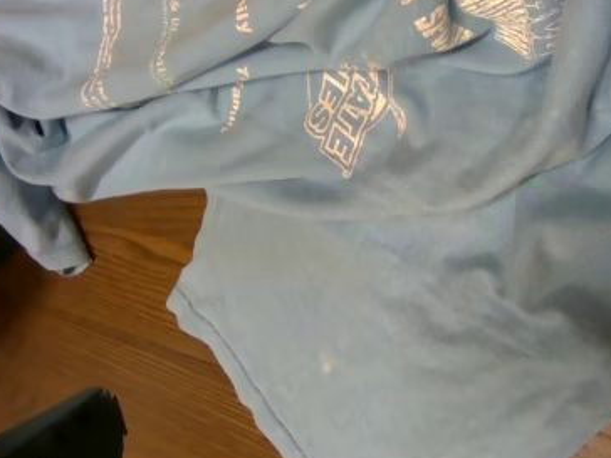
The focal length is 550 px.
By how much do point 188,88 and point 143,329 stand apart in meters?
0.172

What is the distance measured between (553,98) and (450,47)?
46 mm

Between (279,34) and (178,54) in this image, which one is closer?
(279,34)

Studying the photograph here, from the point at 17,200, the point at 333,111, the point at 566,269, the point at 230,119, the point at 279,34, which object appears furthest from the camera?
the point at 17,200

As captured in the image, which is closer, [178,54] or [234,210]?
[178,54]

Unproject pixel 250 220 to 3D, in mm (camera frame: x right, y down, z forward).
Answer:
(-28, -5, 299)

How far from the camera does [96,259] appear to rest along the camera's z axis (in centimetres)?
40.2

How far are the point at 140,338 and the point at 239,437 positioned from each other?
100 mm

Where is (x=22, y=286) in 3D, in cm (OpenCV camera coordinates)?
(-22.8, 4.6, 47.8)

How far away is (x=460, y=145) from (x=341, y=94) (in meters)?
0.063

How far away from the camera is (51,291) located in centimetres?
44.9

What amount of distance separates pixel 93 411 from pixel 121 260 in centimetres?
30.5

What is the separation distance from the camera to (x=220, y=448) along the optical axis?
35.1 centimetres

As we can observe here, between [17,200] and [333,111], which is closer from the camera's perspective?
[333,111]

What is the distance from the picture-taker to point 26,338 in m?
0.491

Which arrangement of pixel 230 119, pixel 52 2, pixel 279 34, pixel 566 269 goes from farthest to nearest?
1. pixel 52 2
2. pixel 230 119
3. pixel 279 34
4. pixel 566 269

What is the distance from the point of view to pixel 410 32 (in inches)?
7.65

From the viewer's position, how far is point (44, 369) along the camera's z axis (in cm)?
47.9

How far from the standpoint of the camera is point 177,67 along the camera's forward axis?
0.273m

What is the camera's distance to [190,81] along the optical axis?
0.285 m

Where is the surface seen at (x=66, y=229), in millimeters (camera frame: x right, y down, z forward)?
(-164, 0, 402)

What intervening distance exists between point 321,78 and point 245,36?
0.039 metres

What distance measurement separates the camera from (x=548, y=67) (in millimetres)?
188
